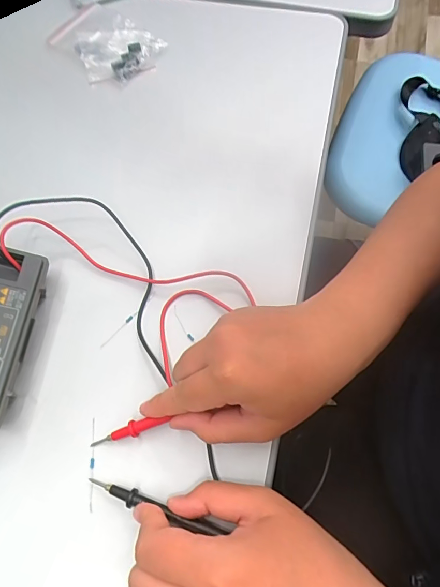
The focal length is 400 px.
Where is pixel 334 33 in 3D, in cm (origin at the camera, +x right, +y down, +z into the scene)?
(12.0, -27.2, 41.7)

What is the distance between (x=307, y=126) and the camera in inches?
22.16

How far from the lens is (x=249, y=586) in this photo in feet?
0.58

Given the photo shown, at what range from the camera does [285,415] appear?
0.22m

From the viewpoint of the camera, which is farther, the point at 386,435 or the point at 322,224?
the point at 322,224

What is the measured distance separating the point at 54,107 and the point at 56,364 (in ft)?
0.95

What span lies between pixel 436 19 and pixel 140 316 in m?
1.25

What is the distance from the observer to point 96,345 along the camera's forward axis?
0.960 ft

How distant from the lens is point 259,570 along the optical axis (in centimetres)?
18.2

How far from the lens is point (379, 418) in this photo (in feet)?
1.14

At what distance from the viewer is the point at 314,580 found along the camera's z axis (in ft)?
0.61

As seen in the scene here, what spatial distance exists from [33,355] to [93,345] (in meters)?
0.04

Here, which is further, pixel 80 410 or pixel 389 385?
pixel 389 385

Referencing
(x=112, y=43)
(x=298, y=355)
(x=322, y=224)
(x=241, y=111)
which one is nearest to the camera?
(x=298, y=355)

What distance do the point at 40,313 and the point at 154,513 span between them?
168mm

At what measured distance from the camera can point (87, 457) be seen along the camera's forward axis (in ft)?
0.86

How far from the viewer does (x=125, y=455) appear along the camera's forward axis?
0.27 metres

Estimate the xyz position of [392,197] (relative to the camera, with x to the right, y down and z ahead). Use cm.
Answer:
(29.1, -16.1, 67.0)

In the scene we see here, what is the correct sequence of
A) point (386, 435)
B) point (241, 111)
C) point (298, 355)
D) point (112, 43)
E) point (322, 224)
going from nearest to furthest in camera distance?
1. point (298, 355)
2. point (386, 435)
3. point (112, 43)
4. point (241, 111)
5. point (322, 224)

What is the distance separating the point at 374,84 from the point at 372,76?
13 mm

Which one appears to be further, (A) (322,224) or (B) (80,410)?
(A) (322,224)

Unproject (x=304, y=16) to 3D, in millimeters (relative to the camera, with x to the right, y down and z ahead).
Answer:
(85, -279, 401)

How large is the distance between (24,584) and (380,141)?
71.5 cm
